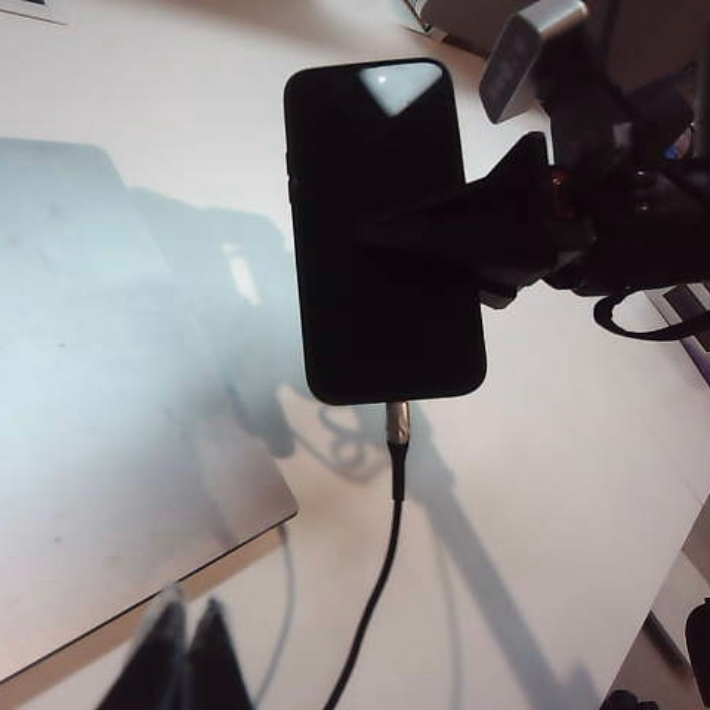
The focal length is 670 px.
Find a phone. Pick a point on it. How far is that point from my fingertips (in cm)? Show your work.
Where the fingertips would meet: at (190, 626), depth ≈ 9.5 cm
Phone: at (389, 317), depth ≈ 30.2 cm
Ahead = object depth − fingertip depth = 30.2 − 9.5 = 20.7 cm
Right of the fingertips ≈ 6.9 cm
Down from the fingertips ≈ -5.6 cm
Total distance = √(ahead² + right² + down²) = √(20.7² + 6.9² + (-5.6)²) = 22.5 cm
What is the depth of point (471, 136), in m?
0.86
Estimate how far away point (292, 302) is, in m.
0.44
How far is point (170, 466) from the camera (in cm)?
29.2
